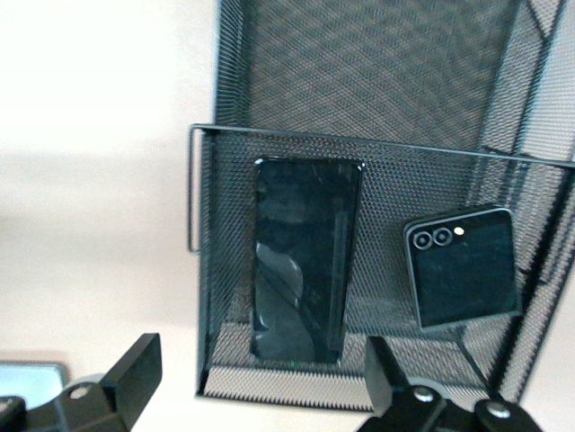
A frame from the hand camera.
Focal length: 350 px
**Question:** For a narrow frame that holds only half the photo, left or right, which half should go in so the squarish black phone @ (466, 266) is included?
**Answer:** right

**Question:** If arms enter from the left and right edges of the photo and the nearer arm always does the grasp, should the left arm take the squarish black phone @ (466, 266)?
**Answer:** no

